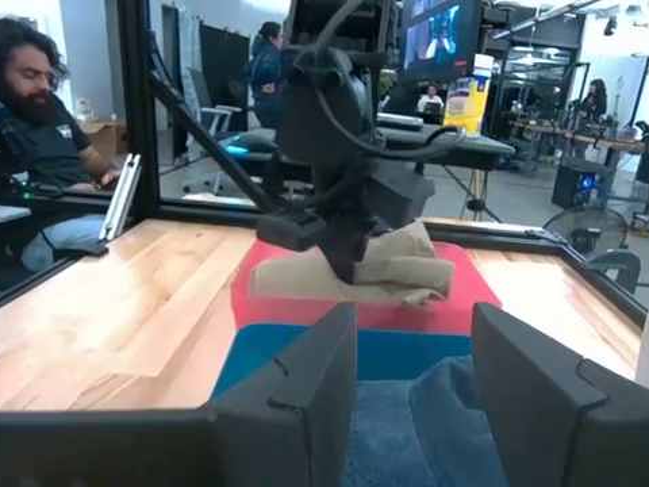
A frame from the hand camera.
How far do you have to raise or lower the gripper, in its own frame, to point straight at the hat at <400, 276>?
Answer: down 12.2 cm
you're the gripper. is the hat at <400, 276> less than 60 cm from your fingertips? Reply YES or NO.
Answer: YES
